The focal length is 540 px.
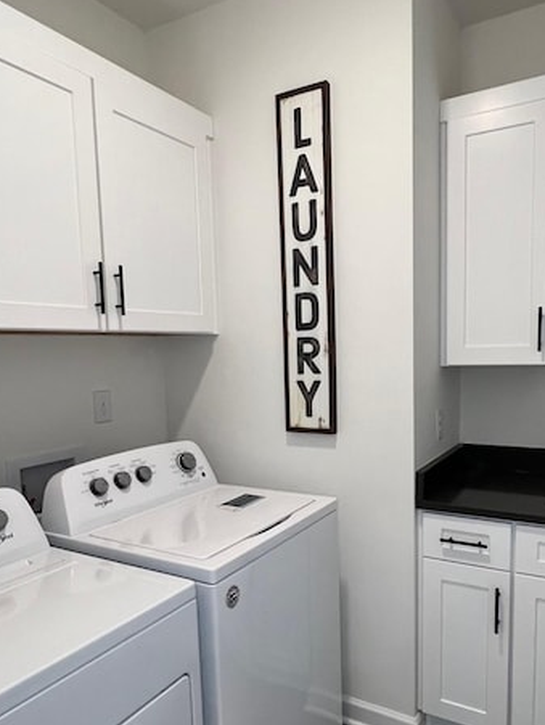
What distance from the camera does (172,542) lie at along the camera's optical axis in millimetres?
1424

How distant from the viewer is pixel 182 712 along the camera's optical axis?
114 centimetres

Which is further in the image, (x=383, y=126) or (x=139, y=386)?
(x=139, y=386)

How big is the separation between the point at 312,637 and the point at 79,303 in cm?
123

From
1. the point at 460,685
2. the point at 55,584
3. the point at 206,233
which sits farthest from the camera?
the point at 206,233

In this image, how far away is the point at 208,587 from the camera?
121 cm

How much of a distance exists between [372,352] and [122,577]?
3.47 feet

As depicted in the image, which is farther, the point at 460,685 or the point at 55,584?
the point at 460,685

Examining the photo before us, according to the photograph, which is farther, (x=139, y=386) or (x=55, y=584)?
(x=139, y=386)

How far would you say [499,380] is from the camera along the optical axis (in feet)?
7.30

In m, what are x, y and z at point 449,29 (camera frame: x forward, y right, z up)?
(2.16, 0.68, 1.25)

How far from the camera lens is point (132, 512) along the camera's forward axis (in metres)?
1.71

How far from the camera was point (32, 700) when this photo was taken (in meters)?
0.86

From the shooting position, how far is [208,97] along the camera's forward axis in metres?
2.19

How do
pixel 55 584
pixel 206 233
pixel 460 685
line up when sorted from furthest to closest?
pixel 206 233 → pixel 460 685 → pixel 55 584

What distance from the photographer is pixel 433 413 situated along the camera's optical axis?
1.97 m

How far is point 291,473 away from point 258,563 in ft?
2.22

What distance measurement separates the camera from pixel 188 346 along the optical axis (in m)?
2.30

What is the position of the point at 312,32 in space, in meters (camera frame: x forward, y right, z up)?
(1.94, 0.14, 1.10)

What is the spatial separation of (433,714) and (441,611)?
387 mm

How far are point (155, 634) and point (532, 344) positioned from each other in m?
1.50

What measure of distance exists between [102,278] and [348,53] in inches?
42.9

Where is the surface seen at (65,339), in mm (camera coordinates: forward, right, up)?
(1966, -727, 65)
